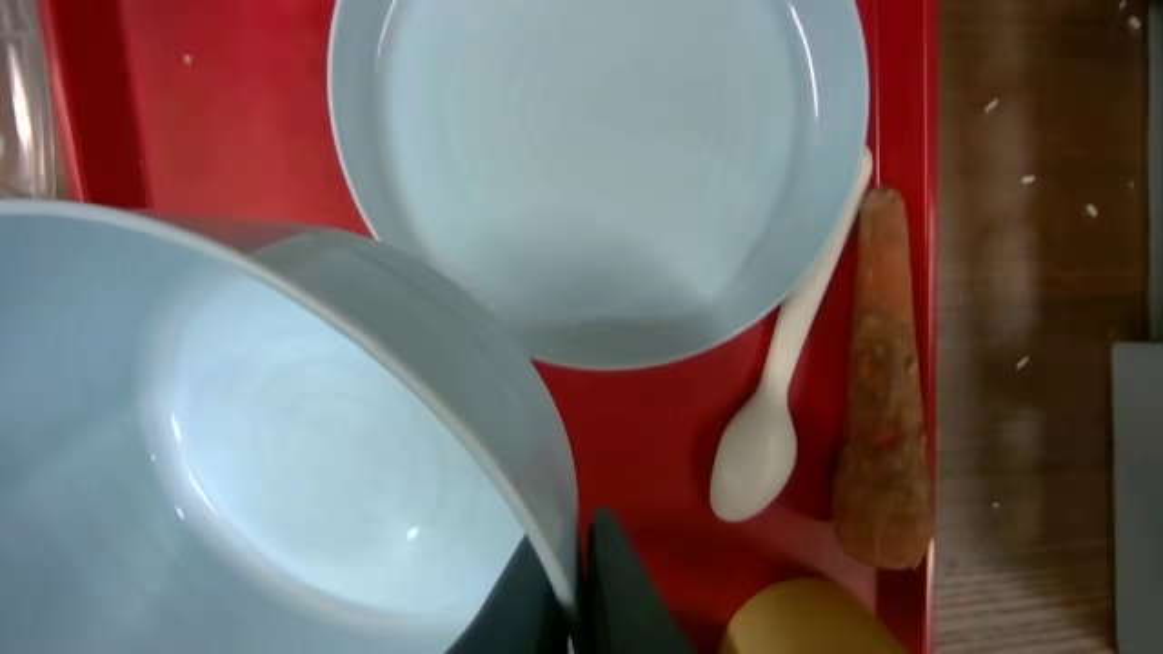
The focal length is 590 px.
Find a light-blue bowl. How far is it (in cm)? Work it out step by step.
Position in the image: (604, 146)
Edge pixels: (349, 184), (853, 184)
Span in the image = 853 - 349 = 504 px
Real span ≈ 18.3 cm
Distance = focal length × real span / span in the image = 590 × 18.3 / 504 = 21.4 cm
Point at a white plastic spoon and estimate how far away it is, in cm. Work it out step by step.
Position in the image: (756, 445)
Edge pixels: (730, 520), (872, 166)
Span in the image = √((872 - 730)² + (520 - 166)²) = 381 px
Real span ≈ 15.1 cm
Distance = focal length × real span / span in the image = 590 × 15.1 / 381 = 23.4 cm
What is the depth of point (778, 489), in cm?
23.9
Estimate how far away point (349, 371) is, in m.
0.113
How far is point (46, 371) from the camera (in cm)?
10.3
